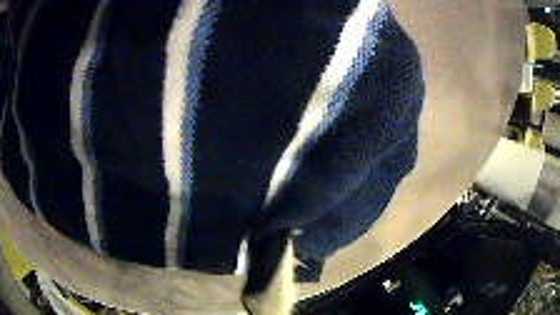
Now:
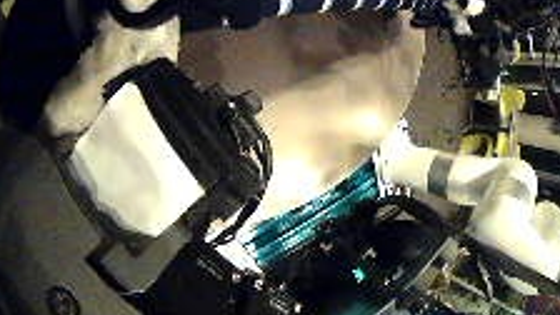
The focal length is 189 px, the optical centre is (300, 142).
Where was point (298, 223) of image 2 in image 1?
hidden
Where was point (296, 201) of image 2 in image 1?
[387, 253]
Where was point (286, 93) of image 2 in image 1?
out of view
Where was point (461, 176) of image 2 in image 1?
out of view
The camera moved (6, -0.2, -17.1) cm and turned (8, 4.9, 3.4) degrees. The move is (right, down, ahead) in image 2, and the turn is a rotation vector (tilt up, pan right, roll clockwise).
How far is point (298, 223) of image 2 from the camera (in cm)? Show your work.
Match in image 1: hidden, so can't triangulate
Estimated depth ≈ 36.1 cm
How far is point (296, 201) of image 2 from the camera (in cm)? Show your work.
Match in image 1: (387, 253)
Lens distortion: too large to triangulate
Estimated depth ≈ 27.3 cm
